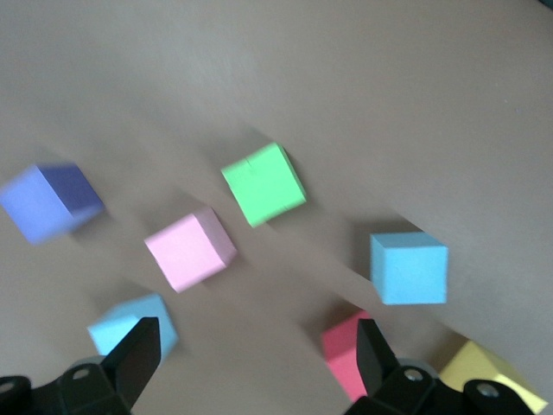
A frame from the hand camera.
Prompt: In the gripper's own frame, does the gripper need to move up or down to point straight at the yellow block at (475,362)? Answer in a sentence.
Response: In the gripper's frame, pointing straight at the yellow block at (475,362) requires the gripper to move down.

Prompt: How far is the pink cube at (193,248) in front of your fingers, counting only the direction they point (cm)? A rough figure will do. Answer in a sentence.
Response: The forward distance from the fingertips along the gripper's pointing direction to the pink cube at (193,248) is 18 cm.

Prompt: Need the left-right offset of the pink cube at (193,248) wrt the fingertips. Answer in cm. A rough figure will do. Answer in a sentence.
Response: The arm's lateral step to align the jaws with the pink cube at (193,248) is 8 cm left.

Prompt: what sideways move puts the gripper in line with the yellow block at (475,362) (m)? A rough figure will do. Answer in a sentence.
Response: The left-right offset of the yellow block at (475,362) with respect to the end effector is 0.23 m right.

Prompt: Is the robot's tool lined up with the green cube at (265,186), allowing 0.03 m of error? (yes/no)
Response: No

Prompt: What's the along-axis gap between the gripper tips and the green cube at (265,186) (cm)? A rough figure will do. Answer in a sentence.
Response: Projected onto the approach axis, the distance from the fingertips to the green cube at (265,186) comes to 17 cm.

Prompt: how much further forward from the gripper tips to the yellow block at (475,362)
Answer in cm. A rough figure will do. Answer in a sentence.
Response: Counting only the direction the gripper points, the yellow block at (475,362) is ahead of the jaw tips by 20 cm.

